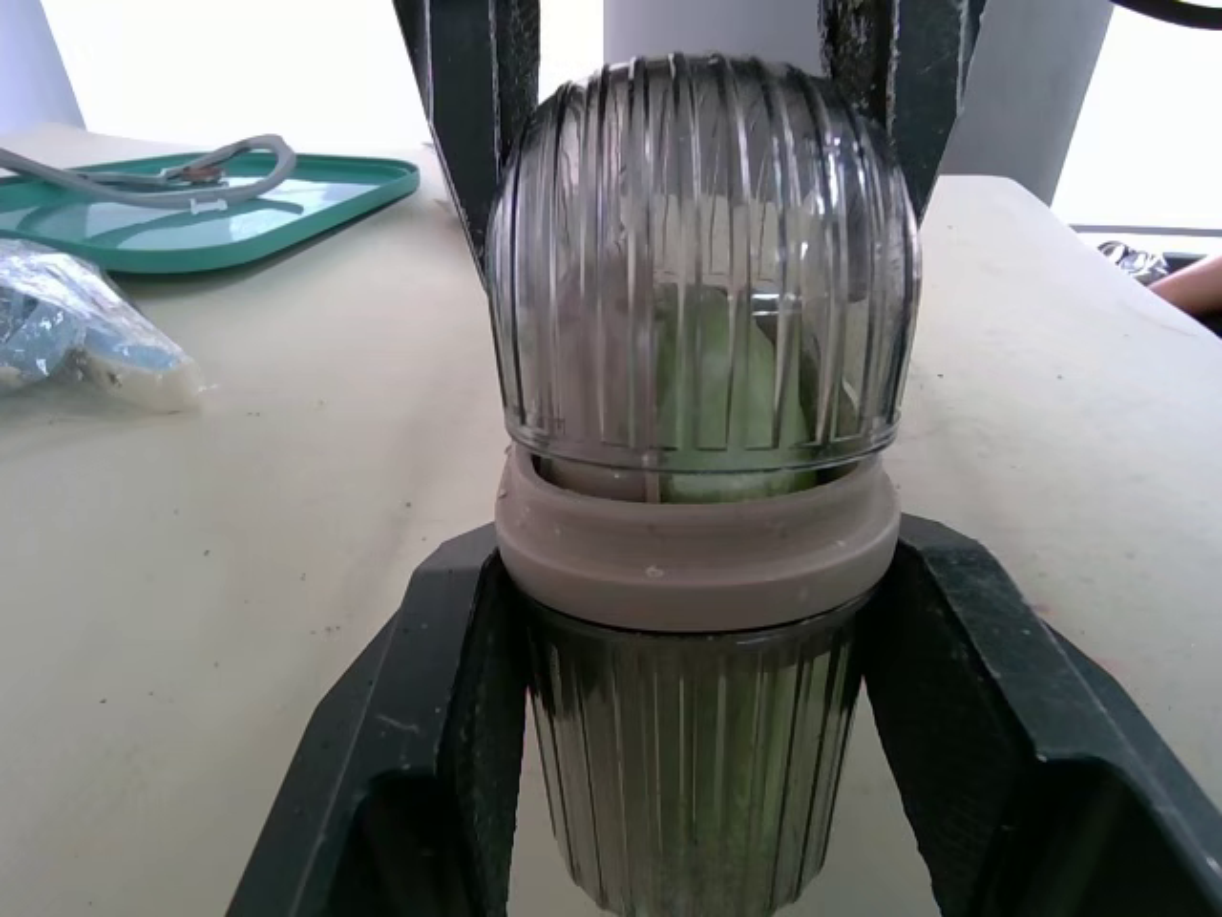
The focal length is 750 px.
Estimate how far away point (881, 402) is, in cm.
6.8
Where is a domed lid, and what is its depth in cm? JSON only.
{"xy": [707, 262], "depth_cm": 6.2}
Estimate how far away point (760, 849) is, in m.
0.084
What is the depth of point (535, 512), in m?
0.071
